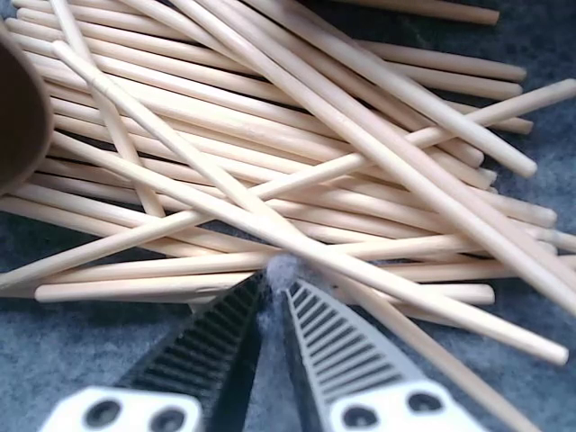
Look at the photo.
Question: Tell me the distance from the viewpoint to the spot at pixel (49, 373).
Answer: Roughly 147 millimetres

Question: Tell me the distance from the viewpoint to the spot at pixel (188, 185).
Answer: Roughly 125 millimetres

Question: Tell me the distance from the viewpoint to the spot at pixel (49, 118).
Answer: Roughly 127 millimetres

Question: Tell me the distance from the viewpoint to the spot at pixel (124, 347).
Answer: Roughly 143 millimetres

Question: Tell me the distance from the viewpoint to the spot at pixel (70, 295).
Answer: Roughly 132 millimetres

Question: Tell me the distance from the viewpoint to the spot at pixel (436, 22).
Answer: Roughly 140 millimetres

